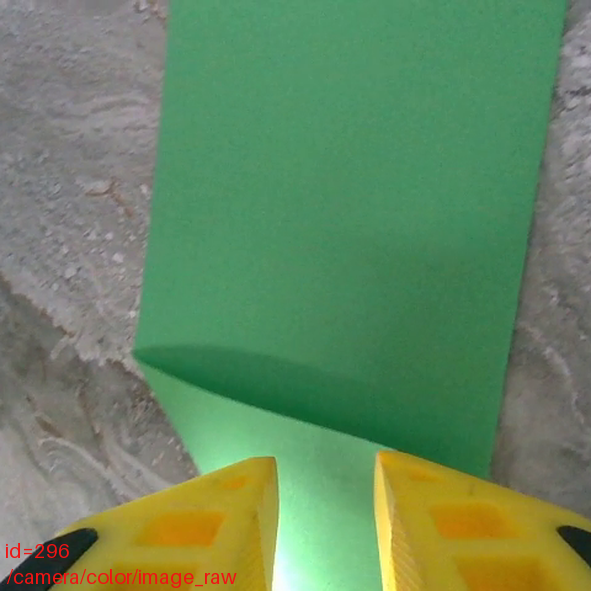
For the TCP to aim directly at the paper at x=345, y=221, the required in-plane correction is 0.5 centimetres right and 4.0 centimetres up.
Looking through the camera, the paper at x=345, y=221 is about 11.1 centimetres away.
